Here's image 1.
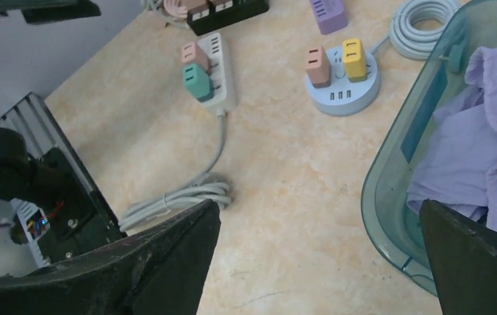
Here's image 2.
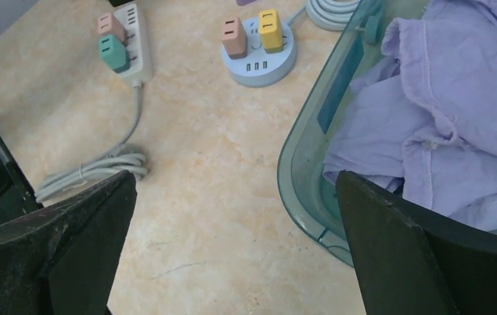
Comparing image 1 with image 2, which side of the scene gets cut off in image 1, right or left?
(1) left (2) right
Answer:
(2) right
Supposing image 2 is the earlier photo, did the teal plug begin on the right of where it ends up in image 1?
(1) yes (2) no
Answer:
(2) no
